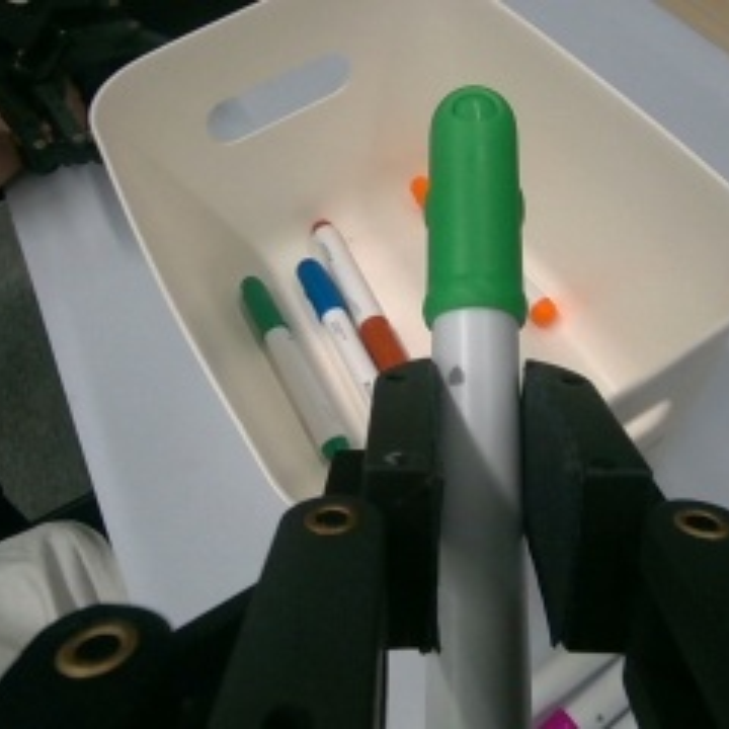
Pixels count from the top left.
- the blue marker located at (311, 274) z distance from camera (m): 0.389
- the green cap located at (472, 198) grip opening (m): 0.017
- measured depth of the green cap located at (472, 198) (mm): 114
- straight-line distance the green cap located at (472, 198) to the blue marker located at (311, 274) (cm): 28.4
